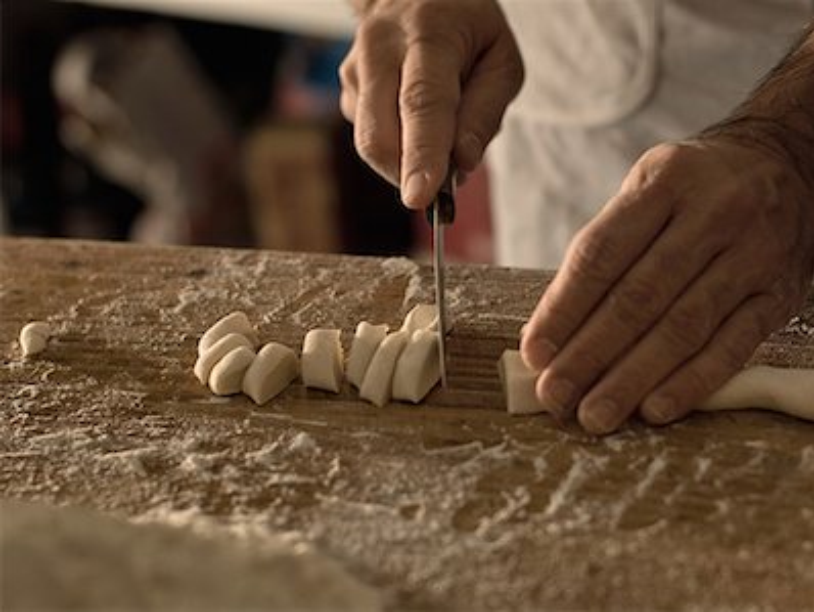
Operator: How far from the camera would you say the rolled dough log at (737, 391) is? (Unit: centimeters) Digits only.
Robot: 115.2
